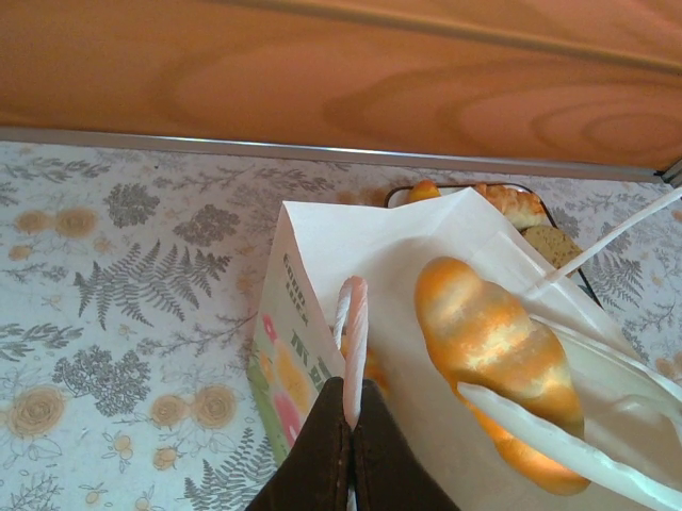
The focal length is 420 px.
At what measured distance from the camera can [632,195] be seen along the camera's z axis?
72.1cm

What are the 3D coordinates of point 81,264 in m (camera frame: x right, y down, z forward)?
(-0.268, 0.011, 0.425)

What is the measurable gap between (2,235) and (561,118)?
75.8 centimetres

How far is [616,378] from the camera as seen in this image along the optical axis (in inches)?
8.53

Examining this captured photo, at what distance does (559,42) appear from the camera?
0.53 metres

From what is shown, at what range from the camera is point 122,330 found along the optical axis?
0.40m

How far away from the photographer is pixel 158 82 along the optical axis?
1.616 feet

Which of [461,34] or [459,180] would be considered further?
[459,180]

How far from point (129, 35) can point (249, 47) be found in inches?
4.99

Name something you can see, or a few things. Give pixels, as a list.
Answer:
- cord handle (355, 330)

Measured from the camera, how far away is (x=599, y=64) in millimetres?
573

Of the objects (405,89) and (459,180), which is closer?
(405,89)

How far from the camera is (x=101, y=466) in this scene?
344 millimetres

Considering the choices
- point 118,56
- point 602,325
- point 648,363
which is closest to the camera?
point 602,325

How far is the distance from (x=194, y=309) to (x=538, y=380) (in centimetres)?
34.2

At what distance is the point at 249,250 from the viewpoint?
482 millimetres

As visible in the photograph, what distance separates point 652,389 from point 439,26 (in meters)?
0.45

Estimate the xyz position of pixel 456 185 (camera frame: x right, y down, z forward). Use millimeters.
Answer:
(170, -101, 614)
